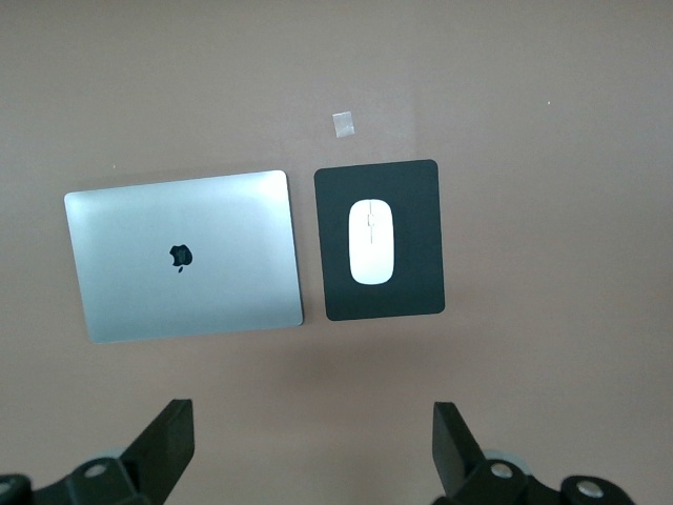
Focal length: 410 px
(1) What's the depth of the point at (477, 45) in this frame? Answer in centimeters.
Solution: Approx. 50.9 centimeters.
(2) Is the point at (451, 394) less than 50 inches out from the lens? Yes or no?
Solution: Yes.
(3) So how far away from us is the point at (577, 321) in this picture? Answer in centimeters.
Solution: Approx. 55.6 centimeters.
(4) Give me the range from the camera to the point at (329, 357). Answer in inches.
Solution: Approx. 22.6 inches.
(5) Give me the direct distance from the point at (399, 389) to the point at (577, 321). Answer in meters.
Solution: Approx. 0.263 meters.
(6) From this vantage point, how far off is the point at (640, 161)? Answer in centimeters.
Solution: Approx. 52.3 centimeters.
